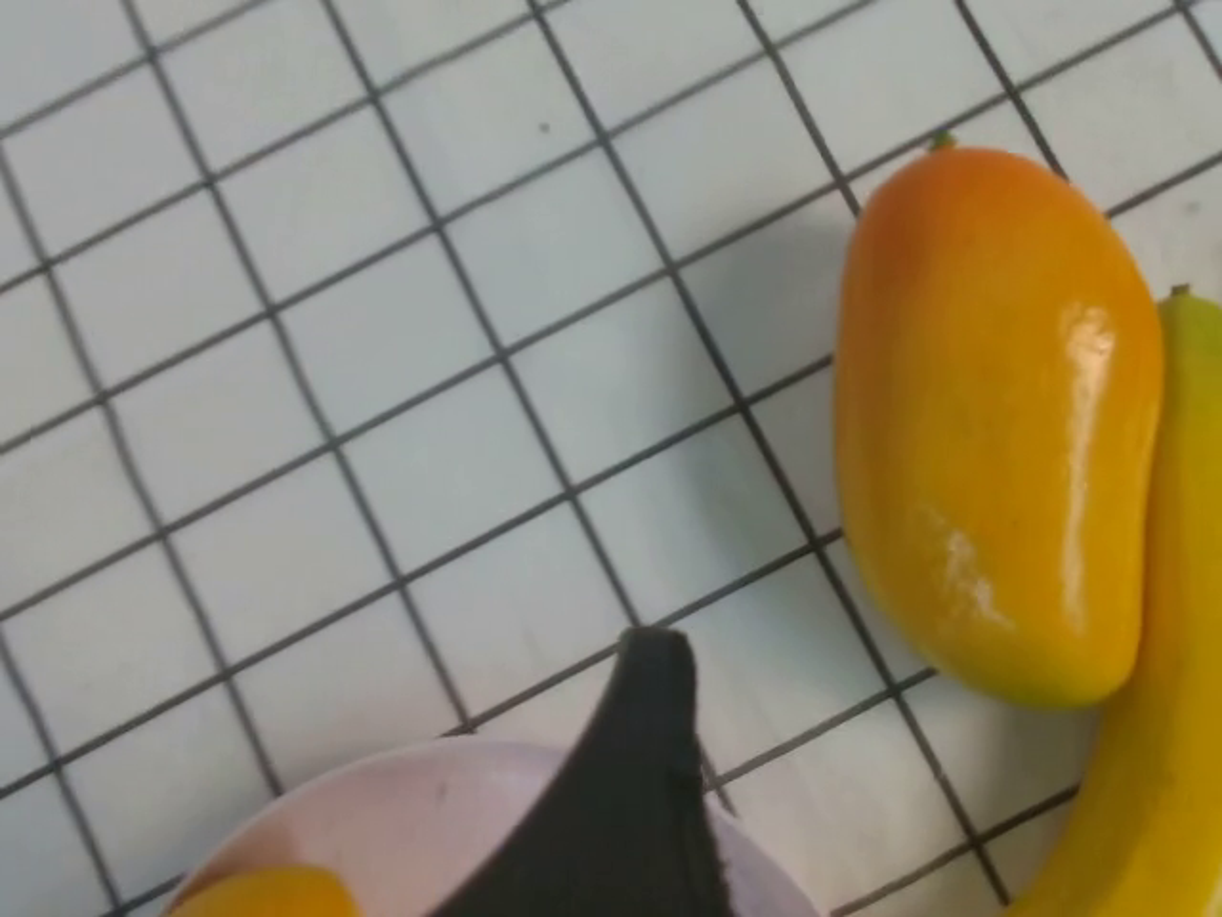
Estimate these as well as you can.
nearest pick (the fruit at 999,352, the pink plate): The fruit.
the fruit at 999,352 span: 11.0 centimeters.
the fruit at 999,352 to the pink plate at 405,822 straight line: 17.5 centimeters.
